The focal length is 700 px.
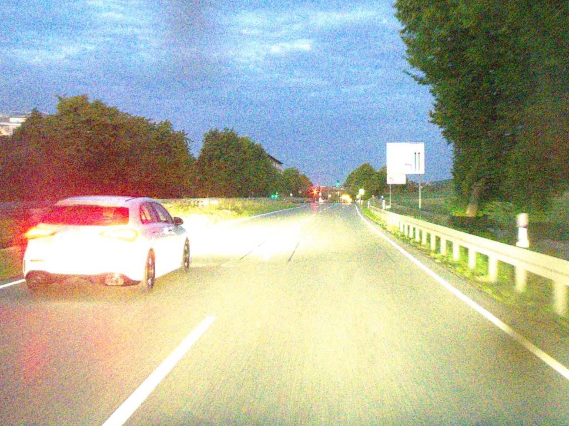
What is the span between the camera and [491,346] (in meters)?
7.02

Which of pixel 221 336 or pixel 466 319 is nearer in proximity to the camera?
pixel 221 336

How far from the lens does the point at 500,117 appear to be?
26398 millimetres

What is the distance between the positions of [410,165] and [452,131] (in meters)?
16.8

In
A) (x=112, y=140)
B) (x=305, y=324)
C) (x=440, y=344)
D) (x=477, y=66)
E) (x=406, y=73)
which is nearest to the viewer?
(x=440, y=344)

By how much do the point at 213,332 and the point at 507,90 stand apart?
52.5ft

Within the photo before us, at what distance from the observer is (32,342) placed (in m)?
7.32

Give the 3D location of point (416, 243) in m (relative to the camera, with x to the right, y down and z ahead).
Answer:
(4.30, 0.95, 22.73)

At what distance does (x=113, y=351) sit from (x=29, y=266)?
9.24 feet

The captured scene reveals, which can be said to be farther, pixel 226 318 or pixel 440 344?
pixel 226 318

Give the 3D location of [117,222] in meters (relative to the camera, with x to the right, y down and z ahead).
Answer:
(-2.25, 0.12, 9.73)

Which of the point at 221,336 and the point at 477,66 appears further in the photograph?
the point at 477,66

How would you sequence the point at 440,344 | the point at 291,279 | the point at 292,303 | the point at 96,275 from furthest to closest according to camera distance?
1. the point at 291,279
2. the point at 292,303
3. the point at 96,275
4. the point at 440,344

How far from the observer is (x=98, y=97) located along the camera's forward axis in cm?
6174

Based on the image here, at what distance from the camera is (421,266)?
14.8 metres

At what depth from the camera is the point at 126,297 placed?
9527 mm

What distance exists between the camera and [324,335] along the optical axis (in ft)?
25.2

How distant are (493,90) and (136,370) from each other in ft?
72.0

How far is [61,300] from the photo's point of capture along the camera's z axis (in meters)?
9.93

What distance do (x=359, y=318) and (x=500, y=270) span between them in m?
6.28

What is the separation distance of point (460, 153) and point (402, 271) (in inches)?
695

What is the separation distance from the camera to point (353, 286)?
1163cm

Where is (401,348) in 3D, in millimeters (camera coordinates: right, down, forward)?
(1155, 1283, 6908)
